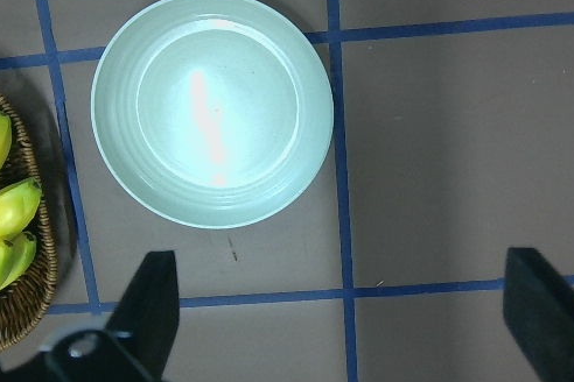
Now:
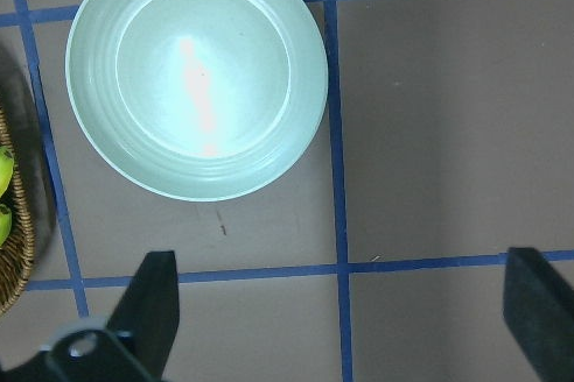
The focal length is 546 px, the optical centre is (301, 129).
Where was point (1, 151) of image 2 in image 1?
[30, 182]
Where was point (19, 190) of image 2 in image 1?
[44, 218]
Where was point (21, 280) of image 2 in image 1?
[44, 303]
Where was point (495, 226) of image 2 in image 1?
[493, 253]
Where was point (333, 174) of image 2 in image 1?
[338, 203]
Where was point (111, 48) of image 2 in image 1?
[132, 86]
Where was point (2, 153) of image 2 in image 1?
[31, 183]
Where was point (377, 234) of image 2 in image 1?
[381, 260]
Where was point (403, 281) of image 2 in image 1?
[406, 305]
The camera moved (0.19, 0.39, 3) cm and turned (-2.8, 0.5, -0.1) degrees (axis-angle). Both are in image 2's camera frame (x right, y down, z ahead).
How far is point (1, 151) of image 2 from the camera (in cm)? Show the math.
Match in image 1: (30, 182)
Lens distortion: small
Without the rotation = (30, 182) rotated by (2.8, -0.5, 0.1) degrees = (25, 155)
Parallax in x = 25 − 1 = 24 px
Pixels from centre = 25 − 301 = -276 px
Depth = (focal length × move right − pixels from centre × move ahead) / parallax = (546 × 0.19 − (-276) × 3) / 24 = (103.74 − (-828)) / 24 = 931.74 / 24 = 38.8 cm
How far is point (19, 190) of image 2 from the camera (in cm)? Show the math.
Match in image 1: (44, 218)
Lens distortion: small
Without the rotation = (44, 218) rotated by (2.8, -0.5, 0.1) degrees = (40, 191)
Parallax in x = 40 − 19 = 21 px
Pixels from centre = 40 − 301 = -261 px
Depth = (focal length × move right − pixels from centre × move ahead) / parallax = (546 × 0.19 − (-261) × 3) / 21 = (103.74 − (-783)) / 21 = 886.74 / 21 = 42.2 cm
